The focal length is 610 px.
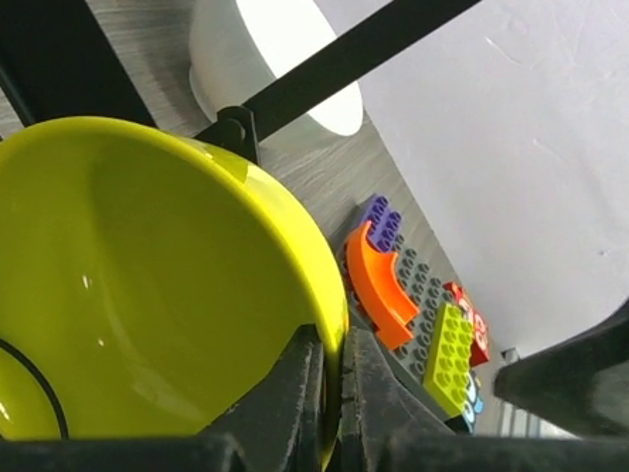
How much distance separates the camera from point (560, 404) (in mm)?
257

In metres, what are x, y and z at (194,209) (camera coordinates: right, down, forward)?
(-0.031, -0.007, 0.161)

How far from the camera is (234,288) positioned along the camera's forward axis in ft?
0.546

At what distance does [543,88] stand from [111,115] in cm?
46.2

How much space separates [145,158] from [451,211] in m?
0.505

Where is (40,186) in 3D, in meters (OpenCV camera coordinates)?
(-0.069, -0.012, 0.157)

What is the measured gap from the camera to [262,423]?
8.3 centimetres

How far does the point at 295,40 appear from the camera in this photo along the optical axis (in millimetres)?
345

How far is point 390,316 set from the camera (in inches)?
14.95

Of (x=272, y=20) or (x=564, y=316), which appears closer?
(x=272, y=20)

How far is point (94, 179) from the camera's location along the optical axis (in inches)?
6.30

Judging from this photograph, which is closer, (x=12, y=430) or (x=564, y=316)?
(x=12, y=430)

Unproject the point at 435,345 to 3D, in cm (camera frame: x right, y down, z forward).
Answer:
(8.5, 7.6, 42.2)

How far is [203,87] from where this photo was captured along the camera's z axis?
0.342 meters

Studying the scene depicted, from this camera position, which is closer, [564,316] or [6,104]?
[6,104]

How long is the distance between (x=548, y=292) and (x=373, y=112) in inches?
10.24

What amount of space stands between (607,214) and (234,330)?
515 mm

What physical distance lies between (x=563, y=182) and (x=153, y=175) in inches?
20.16

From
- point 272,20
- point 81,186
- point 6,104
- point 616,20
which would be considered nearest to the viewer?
point 81,186

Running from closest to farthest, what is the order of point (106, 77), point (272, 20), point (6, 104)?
point (106, 77)
point (6, 104)
point (272, 20)

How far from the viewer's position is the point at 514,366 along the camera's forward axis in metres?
0.265

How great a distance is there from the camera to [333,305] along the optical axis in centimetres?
13.5

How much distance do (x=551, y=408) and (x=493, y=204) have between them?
376 mm
